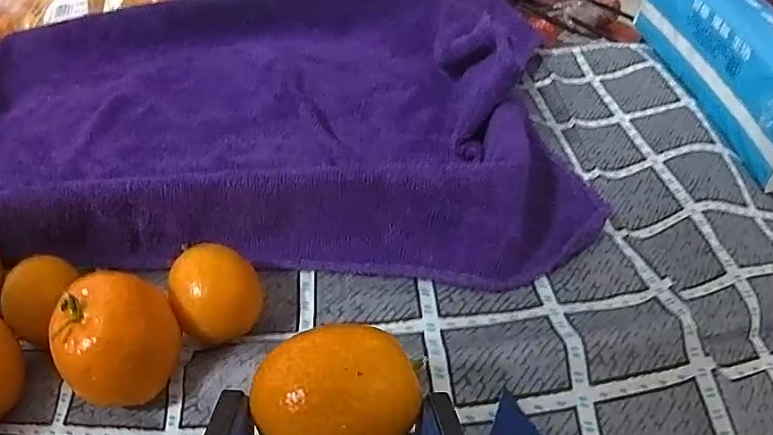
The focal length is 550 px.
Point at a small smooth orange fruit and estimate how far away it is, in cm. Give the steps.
Location: (212, 286)
Edges: (199, 244), (231, 339)
Span in the image = sqrt((231 - 199)**2 + (339 - 244)**2) = 100 px
Physical span ~ 3.3 cm
Distance = focal length * physical span / span in the image = 550 * 3.3 / 100 = 18.1 cm
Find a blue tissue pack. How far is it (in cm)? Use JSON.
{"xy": [772, 96], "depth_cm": 18.9}
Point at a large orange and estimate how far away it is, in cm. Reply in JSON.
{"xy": [112, 327], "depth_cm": 15.1}
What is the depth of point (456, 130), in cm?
22.8
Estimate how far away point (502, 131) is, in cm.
20.2
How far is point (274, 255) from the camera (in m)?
0.201
